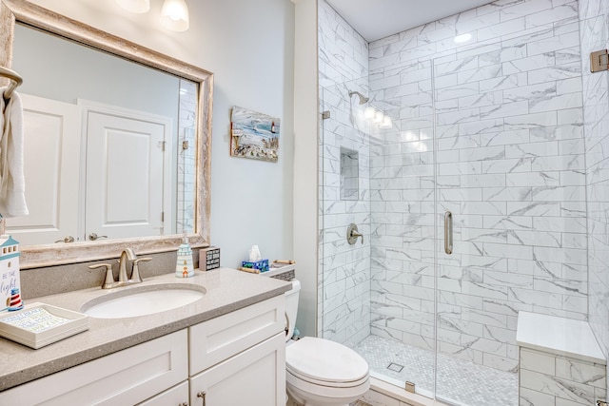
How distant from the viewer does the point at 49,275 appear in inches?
43.2

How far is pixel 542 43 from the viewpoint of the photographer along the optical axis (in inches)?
83.5

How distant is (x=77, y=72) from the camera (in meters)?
1.20

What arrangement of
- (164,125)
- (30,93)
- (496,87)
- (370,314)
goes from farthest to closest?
(370,314) > (496,87) > (164,125) > (30,93)

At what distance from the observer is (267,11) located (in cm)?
206

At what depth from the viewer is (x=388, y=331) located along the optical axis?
2.63 m

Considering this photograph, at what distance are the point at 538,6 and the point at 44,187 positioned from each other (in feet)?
10.4

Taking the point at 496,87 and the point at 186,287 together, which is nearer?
the point at 186,287

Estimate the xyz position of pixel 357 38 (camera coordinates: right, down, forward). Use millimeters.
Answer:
(481, -1501, 2758)

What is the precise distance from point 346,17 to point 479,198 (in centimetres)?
181

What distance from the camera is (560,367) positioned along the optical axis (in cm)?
160

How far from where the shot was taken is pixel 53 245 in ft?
3.67

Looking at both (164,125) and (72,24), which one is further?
(164,125)

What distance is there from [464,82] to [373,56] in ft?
3.03

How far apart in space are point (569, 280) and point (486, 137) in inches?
43.6

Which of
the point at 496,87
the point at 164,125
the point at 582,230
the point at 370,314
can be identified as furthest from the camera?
the point at 370,314

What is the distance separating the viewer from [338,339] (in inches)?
93.7

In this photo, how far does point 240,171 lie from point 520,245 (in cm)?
203

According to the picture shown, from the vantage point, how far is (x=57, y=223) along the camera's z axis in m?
1.14

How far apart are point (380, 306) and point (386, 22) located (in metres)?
2.48

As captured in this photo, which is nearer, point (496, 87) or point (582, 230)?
point (582, 230)

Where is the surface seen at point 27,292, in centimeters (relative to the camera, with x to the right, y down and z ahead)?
(-95, 31, 104)

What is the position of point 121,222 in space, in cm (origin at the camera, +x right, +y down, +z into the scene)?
(-79, 8, 131)
